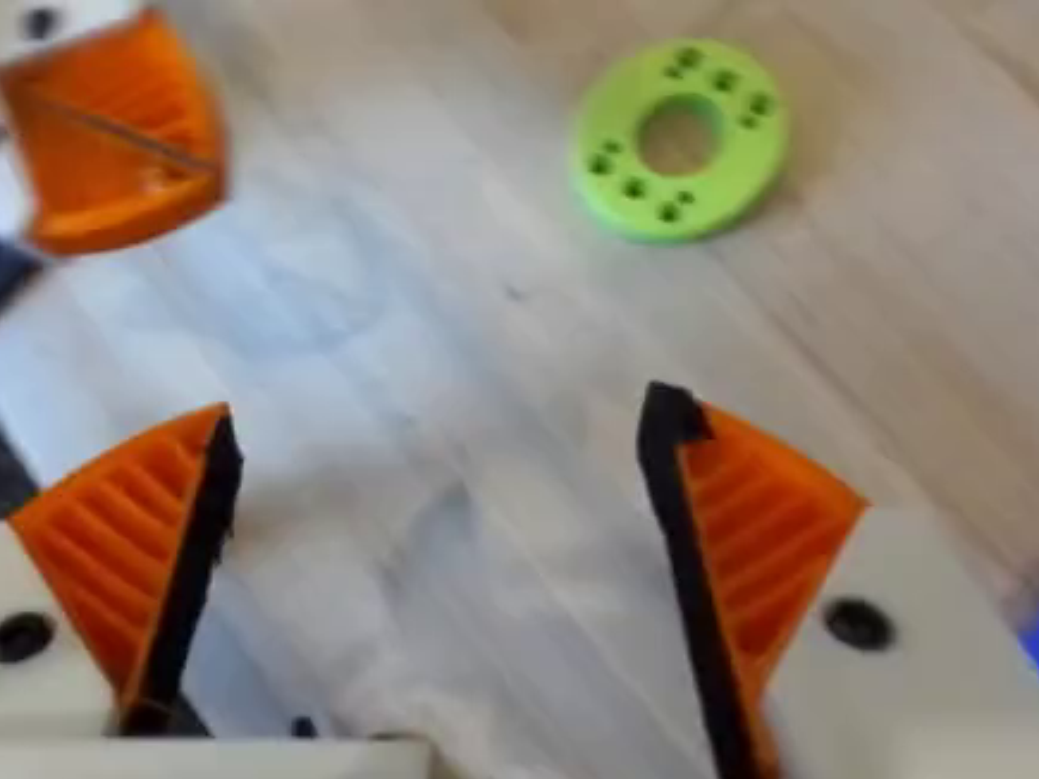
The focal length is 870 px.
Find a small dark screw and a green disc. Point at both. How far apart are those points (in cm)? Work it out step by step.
Small dark screw: at (861, 624), depth: about 12.7 cm
Green disc: at (696, 72), depth: about 39.0 cm
Gap across the image: about 19.4 cm
Depth gap = 39.0 - 12.7 = 26.3 cm
Total distance = sqrt(gap across the image^2 + depth gap^2) = sqrt(19.4^2 + 26.3^2) = 32.7 cm
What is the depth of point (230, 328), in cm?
44.8
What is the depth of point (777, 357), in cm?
38.7
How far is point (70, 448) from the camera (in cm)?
45.9
